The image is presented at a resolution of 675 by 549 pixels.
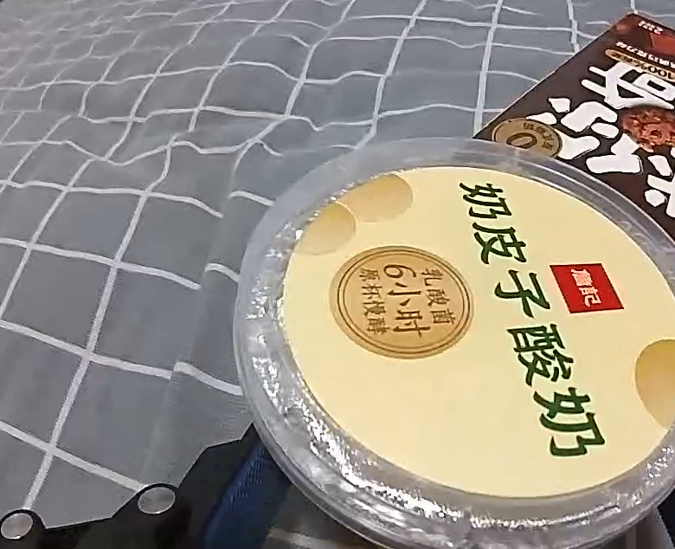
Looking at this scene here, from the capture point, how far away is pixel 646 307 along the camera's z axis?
0.272ft

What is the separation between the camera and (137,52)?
329 mm

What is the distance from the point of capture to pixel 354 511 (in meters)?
0.068

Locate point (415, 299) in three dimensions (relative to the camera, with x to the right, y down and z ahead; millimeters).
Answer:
(13, 4, 86)

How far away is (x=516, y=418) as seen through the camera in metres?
0.072

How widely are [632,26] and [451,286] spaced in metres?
0.176

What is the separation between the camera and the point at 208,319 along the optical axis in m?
0.163

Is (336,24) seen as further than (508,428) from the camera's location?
Yes

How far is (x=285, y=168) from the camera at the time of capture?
0.691 ft

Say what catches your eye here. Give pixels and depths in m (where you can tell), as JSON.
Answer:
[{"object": "round clear plastic yoghurt lid", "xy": [479, 339]}, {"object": "bed", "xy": [38, 127], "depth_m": 0.281}]

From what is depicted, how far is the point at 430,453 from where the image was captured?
0.070 metres

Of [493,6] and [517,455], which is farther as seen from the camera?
[493,6]

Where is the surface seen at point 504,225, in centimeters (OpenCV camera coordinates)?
(3.1, -0.9, 9.6)

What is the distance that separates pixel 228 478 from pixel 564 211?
81mm

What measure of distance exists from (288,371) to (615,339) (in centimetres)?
5.3

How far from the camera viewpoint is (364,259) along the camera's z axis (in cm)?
9.2

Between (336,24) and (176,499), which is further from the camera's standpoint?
(336,24)

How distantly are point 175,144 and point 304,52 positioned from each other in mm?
97
